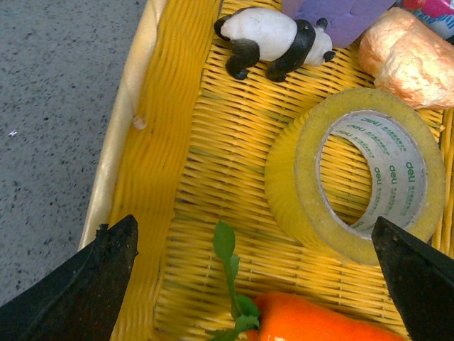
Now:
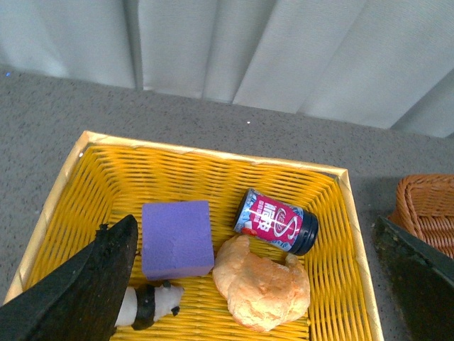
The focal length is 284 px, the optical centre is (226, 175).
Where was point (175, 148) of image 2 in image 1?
out of view
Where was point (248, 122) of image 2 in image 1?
out of view
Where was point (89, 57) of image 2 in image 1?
out of view
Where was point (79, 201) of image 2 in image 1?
out of view
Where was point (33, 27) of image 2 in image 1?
out of view
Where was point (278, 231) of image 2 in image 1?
out of view
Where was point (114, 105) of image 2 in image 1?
out of view
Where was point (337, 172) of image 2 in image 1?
out of view
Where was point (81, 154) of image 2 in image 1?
out of view
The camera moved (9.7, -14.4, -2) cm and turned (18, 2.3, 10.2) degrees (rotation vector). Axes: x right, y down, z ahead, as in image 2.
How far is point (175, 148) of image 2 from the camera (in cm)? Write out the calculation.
Match in image 1: out of view, so can't triangulate
Estimated depth ~ 28.4 cm
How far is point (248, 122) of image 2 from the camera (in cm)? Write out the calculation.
Match in image 1: out of view, so can't triangulate
Estimated depth ~ 39.8 cm
